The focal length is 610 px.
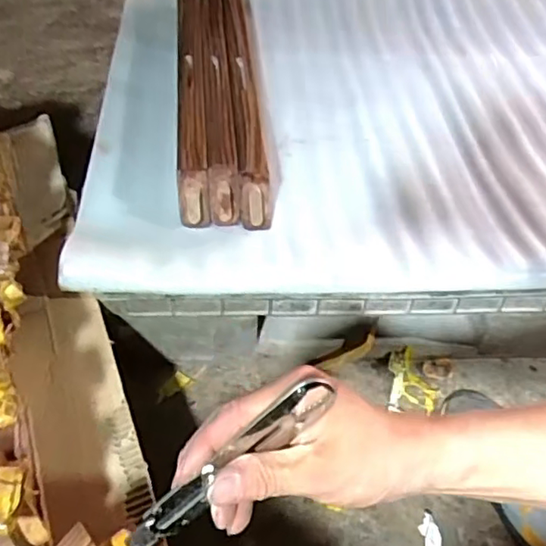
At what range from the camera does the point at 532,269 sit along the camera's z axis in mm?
761

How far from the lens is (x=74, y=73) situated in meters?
1.49

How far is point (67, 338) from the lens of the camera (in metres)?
0.71

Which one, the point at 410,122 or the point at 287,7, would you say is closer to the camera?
the point at 410,122

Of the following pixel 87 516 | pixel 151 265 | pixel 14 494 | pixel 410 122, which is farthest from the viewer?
pixel 410 122

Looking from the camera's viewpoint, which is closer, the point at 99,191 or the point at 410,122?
the point at 99,191

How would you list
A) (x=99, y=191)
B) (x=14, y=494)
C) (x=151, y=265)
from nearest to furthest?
(x=14, y=494)
(x=151, y=265)
(x=99, y=191)

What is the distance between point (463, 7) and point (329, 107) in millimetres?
506

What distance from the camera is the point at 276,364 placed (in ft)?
2.89

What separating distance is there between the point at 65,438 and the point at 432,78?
0.92 metres

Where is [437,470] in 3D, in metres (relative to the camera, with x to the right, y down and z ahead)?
(0.090, 0.108, 0.327)

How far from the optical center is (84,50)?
160.3 cm

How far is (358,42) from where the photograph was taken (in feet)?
4.03

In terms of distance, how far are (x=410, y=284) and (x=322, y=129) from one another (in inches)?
14.82

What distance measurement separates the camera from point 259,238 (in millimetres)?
828

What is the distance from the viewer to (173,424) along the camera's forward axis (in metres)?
0.82

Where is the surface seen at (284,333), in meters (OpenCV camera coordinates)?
(0.017, 0.088, 0.885)

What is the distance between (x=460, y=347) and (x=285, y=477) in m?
0.63

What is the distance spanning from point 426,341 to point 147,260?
42.0 centimetres

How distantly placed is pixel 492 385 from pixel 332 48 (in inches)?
27.92

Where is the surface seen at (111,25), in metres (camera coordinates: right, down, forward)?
(-0.445, -0.683, 1.706)

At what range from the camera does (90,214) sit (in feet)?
2.63

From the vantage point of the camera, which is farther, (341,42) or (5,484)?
(341,42)
